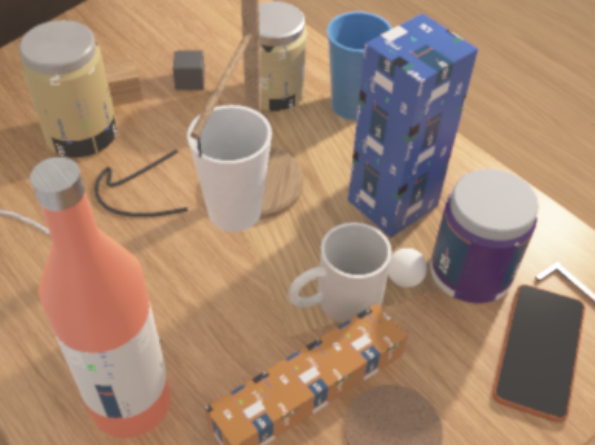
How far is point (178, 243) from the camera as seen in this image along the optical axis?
809 millimetres

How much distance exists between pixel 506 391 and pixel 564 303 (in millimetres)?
125

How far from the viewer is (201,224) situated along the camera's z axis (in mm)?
827

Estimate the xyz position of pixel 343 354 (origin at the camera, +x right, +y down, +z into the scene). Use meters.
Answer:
(0.042, 0.121, 0.683)

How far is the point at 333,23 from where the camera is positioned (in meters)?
0.88

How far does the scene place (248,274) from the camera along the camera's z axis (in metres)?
0.79

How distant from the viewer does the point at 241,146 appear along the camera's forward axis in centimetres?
69.9

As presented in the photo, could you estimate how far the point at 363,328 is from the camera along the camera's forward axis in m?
0.70

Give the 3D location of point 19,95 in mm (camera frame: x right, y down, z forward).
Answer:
(-358, -164, 961)

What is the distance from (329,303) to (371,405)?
0.352ft

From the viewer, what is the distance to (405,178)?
75.2 centimetres

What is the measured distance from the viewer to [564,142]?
1.83m

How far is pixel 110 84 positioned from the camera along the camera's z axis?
924 mm

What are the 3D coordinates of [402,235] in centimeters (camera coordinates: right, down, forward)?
(11.4, 1.5, 82.2)
